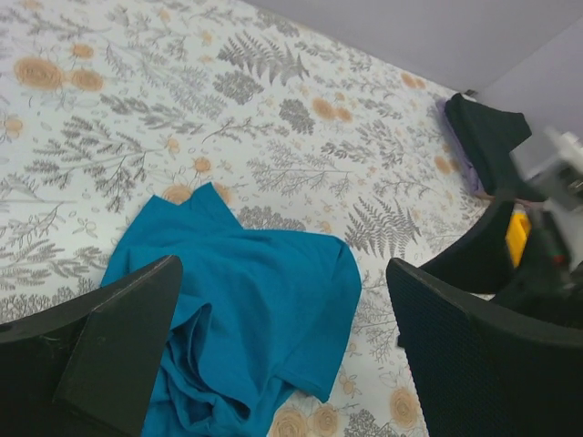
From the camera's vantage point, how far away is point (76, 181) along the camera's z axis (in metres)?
0.316

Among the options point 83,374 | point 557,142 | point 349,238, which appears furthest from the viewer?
point 349,238

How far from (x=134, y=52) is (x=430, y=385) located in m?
0.445

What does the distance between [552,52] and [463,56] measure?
0.188m

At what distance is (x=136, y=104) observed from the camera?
0.380 m

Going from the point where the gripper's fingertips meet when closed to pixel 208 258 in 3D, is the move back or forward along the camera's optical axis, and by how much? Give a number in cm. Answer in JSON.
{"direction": "forward", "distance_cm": 15.2}

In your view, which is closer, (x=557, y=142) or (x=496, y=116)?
(x=557, y=142)

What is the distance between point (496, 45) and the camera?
762mm

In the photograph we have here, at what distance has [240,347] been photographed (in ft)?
0.957

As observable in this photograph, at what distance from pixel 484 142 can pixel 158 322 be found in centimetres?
68.2

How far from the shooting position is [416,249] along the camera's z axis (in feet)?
1.684

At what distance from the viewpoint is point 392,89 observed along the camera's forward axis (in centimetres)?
67.5

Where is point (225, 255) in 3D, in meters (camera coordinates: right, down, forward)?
(-0.053, 0.030, 0.324)

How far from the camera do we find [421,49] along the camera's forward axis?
74.0 cm

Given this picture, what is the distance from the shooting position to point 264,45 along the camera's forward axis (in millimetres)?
534

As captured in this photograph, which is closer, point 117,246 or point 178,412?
point 178,412

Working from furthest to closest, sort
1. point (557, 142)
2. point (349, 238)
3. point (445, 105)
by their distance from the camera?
1. point (445, 105)
2. point (349, 238)
3. point (557, 142)

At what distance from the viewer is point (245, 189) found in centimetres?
40.6

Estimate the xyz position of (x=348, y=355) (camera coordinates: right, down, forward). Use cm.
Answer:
(6.9, 14.3, 38.2)

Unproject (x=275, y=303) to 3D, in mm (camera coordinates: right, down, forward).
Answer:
(-7, 69, 303)

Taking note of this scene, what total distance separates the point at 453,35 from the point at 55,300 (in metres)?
0.815

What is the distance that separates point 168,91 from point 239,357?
0.993ft

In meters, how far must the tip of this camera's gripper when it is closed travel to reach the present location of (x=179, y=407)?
0.166

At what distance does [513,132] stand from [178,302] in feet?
2.472

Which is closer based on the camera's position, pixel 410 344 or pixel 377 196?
pixel 410 344

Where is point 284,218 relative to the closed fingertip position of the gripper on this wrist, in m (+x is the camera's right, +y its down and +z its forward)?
(0.002, -0.022, 0.267)

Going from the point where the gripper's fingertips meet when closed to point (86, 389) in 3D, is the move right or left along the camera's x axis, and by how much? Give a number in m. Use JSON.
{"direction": "left", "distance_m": 0.044}
